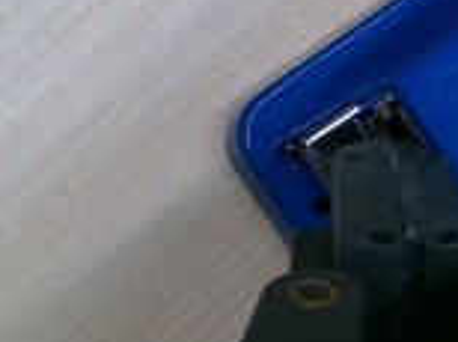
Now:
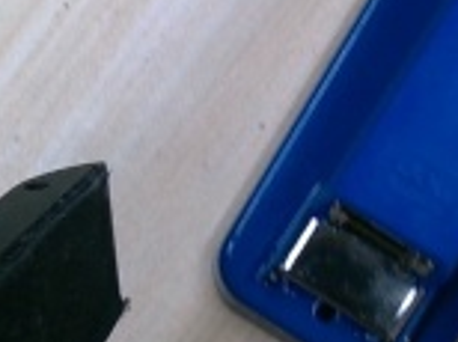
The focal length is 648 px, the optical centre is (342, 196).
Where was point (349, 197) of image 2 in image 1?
moved
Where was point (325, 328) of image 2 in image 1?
moved
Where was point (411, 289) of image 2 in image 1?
moved
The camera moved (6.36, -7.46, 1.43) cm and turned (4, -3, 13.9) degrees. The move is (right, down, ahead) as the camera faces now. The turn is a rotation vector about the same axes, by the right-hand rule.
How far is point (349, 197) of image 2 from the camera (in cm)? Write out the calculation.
Same point in image 1: it moved, so can't triangulate
Estimated depth ≈ 12.0 cm
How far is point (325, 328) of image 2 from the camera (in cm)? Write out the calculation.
Same point in image 1: it moved, so can't triangulate
Estimated depth ≈ 12.3 cm
